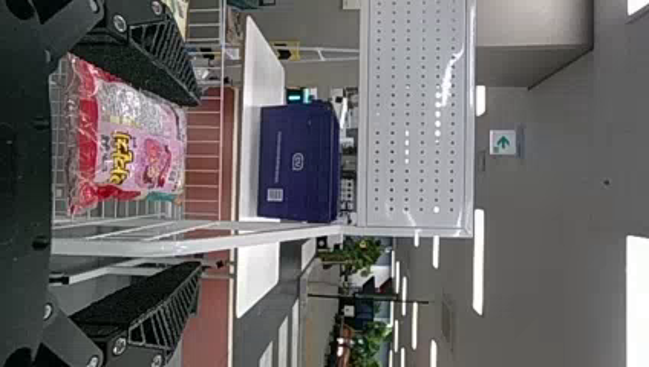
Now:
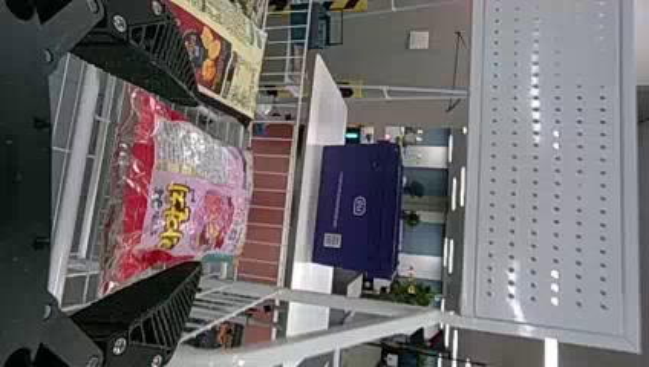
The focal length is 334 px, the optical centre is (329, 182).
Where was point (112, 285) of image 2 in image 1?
[77, 207]
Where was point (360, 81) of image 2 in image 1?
[297, 43]
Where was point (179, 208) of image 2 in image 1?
[124, 151]
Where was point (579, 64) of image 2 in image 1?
[438, 31]
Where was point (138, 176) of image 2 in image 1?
[87, 126]
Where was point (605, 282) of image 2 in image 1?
[453, 192]
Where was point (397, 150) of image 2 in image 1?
[329, 109]
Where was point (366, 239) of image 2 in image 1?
[305, 191]
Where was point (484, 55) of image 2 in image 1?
[370, 23]
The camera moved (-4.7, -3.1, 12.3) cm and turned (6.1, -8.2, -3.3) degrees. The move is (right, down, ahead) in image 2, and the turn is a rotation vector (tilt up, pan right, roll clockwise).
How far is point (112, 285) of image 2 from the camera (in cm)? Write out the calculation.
Same point in image 1: (77, 207)
Lens distortion: small
With the camera's turn undone = (77, 207) rotated by (-6.1, 8.2, 3.3) degrees = (141, 227)
Parallax in y = 227 - 285 = -58 px
Pixels from centre = 227 - 182 = 45 px
Depth = (focal length * move down - pixels from centre * move ahead) / parallax = (334 * (-3.1) - 45 * 12.3) / (-58) = (-1035.4 - 553.5) / (-58) = -1588.9 / (-58) = 27.4 cm
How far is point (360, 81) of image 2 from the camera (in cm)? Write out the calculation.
Same point in image 1: (297, 43)
Lens distortion: small
With the camera's turn undone = (297, 43) rotated by (-6.1, 8.2, 3.3) degrees = (352, 83)
Parallax in x = 352 - 360 = -8 px, too small to triangulate
Depth by eye ~ 229.5 cm
